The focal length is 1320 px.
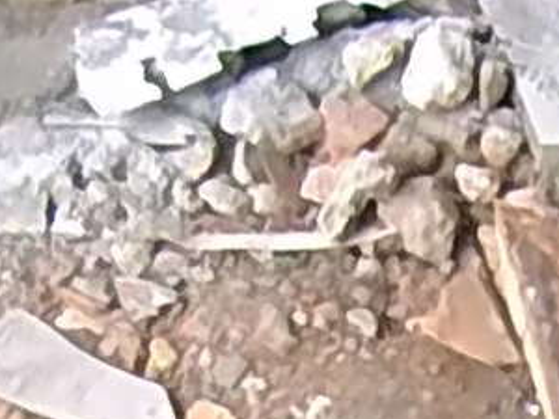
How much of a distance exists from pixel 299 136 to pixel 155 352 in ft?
0.563

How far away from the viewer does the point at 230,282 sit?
743mm

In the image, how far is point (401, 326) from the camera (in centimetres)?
74.0

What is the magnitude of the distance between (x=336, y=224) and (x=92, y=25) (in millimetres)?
223

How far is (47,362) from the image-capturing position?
715mm

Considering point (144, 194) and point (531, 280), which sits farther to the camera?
point (144, 194)

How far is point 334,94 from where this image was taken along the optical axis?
821 millimetres

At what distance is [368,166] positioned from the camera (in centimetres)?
76.7

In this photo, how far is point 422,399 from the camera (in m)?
0.709

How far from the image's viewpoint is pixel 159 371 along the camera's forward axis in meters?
0.717

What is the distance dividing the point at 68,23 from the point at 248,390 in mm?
300

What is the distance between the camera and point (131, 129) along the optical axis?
0.803 meters

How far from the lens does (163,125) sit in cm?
80.6

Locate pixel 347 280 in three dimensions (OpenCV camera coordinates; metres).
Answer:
(0.039, 0.041, 0.756)

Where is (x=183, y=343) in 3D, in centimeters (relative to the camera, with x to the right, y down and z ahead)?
(-5.3, 7.3, 72.5)

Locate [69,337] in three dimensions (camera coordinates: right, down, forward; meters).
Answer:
(-0.114, 0.070, 0.723)

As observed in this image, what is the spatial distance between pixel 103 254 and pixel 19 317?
60 mm

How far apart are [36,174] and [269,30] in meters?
0.178

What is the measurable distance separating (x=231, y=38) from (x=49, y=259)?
191 millimetres

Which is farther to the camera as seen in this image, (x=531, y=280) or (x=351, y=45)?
(x=351, y=45)
